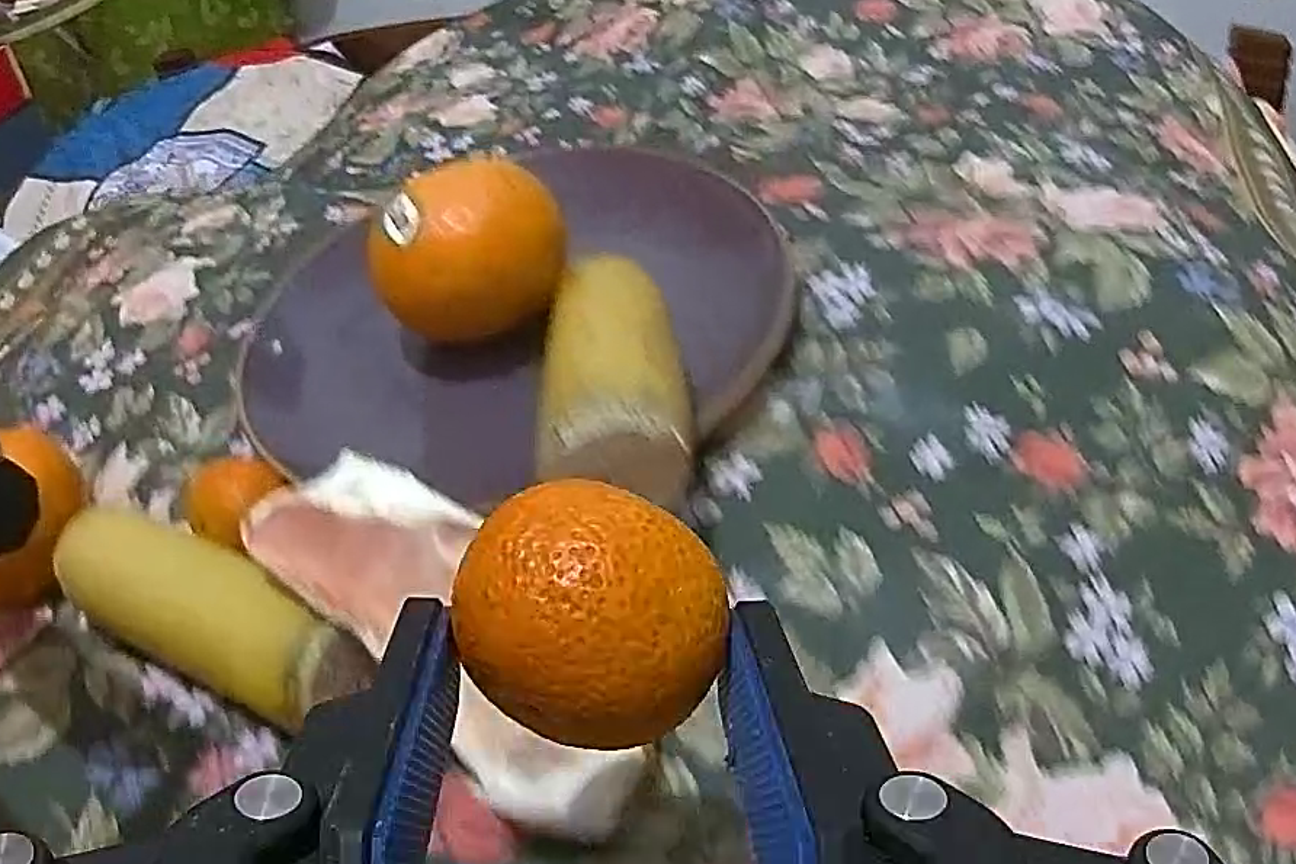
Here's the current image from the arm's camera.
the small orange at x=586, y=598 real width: 3.6 centimeters
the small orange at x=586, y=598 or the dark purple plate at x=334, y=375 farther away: the dark purple plate
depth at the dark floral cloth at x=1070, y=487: 22.3 centimeters
